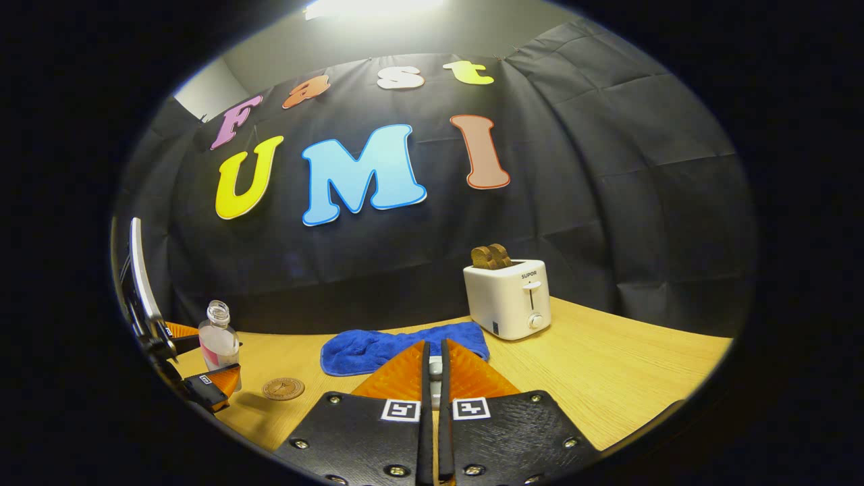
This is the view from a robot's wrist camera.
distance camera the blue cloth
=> I'd estimate 292 millimeters.
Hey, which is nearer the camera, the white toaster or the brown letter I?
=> The white toaster is closer to the camera.
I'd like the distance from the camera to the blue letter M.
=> Maybe 491 millimeters.
